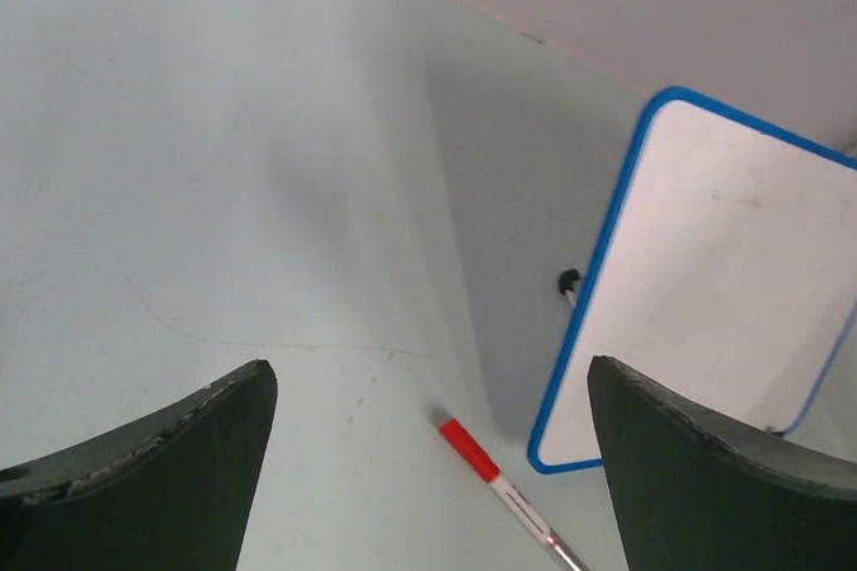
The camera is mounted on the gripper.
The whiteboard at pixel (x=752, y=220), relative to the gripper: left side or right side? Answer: right
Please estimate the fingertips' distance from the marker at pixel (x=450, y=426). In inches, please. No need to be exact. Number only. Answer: 6
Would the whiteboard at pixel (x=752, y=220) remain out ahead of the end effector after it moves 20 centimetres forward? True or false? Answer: False
